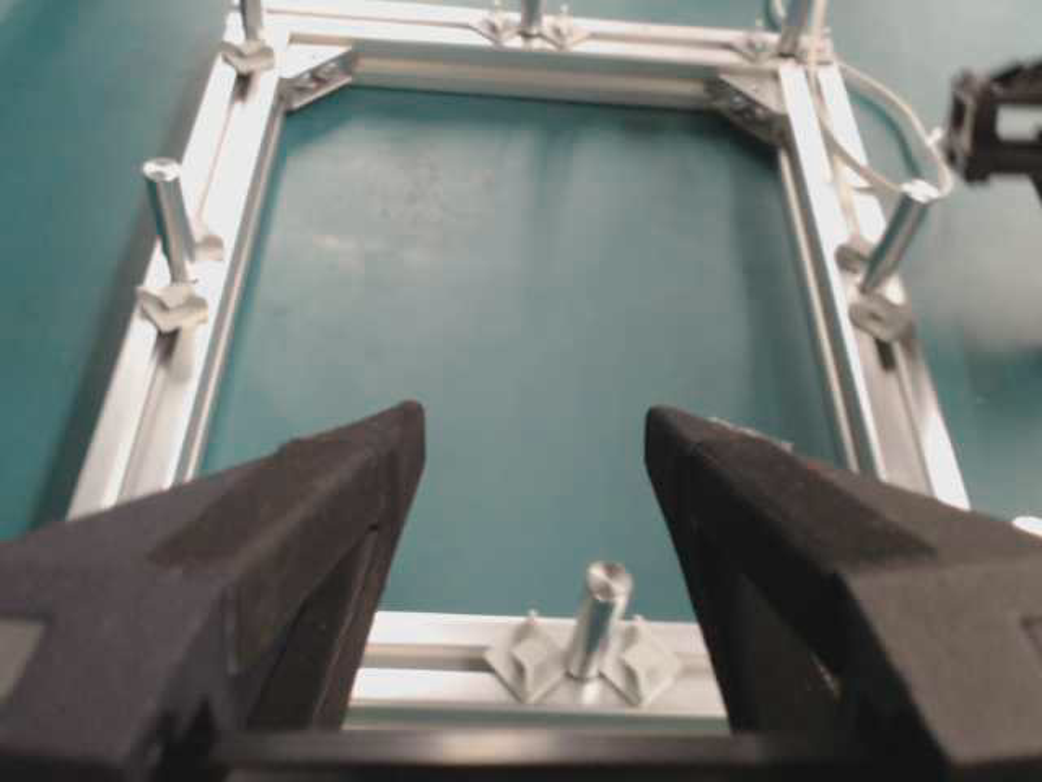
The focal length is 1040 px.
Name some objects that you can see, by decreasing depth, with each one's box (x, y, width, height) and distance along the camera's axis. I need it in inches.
1. silver metal post: [861, 181, 77, 112]; 15.3 in
2. silver aluminum frame: [70, 0, 899, 727]; 14.4 in
3. silver metal post: [143, 158, 51, 125]; 14.1 in
4. silver aluminum frame: [348, 611, 378, 122]; 12.6 in
5. silver metal post: [567, 562, 66, 119]; 10.9 in

